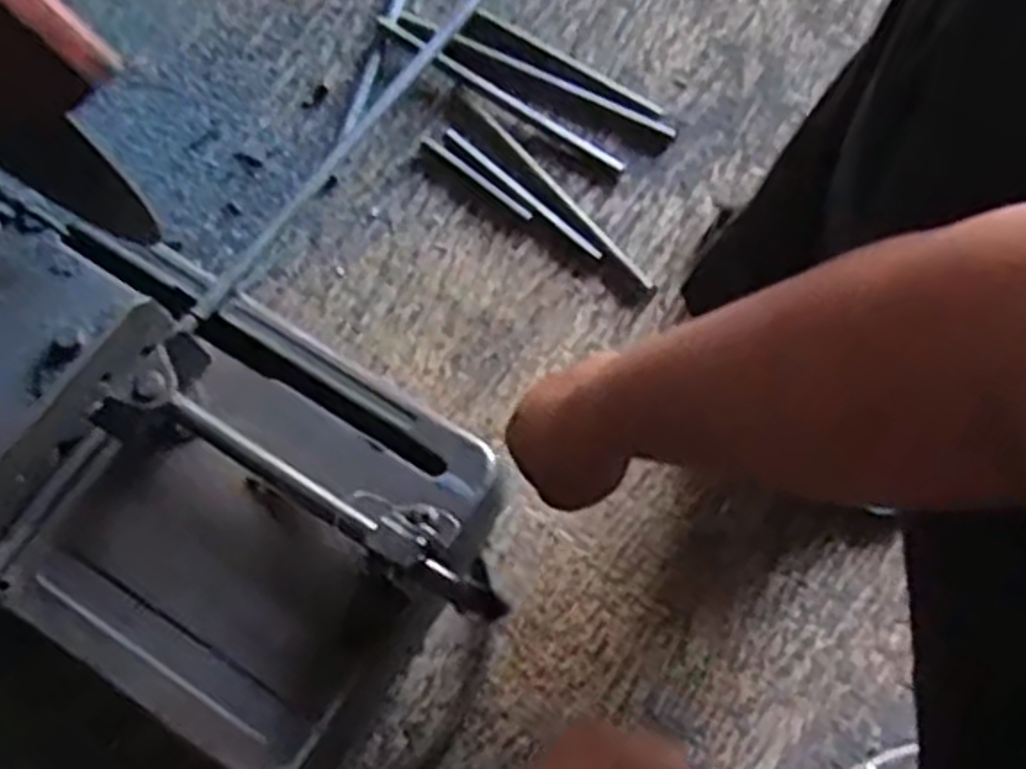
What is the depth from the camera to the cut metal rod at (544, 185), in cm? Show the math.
Opposite edges: (453, 95), (655, 288)
Actual size parallel to the image plane ~ 22.3 cm
Size in the image = sqrt((655 - 453)**2 + (288 - 95)**2) = 279 px
Focal length ~ 1000 px
Distance = focal length * actual size / size in the image = 1000 * 22.3 / 279 = 79.9 cm
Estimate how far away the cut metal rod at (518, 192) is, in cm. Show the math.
Opposite edges: (443, 132), (599, 261)
Actual size parallel to the image plane ~ 16.1 cm
Size in the image = sqrt((599 - 443)**2 + (261 - 132)**2) = 202 px
Distance = focal length * actual size / size in the image = 1000 * 16.1 / 202 = 79.7 cm
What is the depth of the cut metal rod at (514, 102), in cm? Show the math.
Opposite edges: (377, 20), (623, 172)
Actual size parallel to the image plane ~ 23.8 cm
Size in the image = sqrt((623 - 377)**2 + (172 - 20)**2) = 289 px
Distance = focal length * actual size / size in the image = 1000 * 23.8 / 289 = 82.4 cm
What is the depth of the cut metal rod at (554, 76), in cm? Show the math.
Opposite edges: (399, 16), (674, 130)
Actual size parallel to the image plane ~ 24.7 cm
Size in the image = sqrt((674 - 399)**2 + (130 - 16)**2) = 298 px
Distance = focal length * actual size / size in the image = 1000 * 24.7 / 298 = 82.9 cm
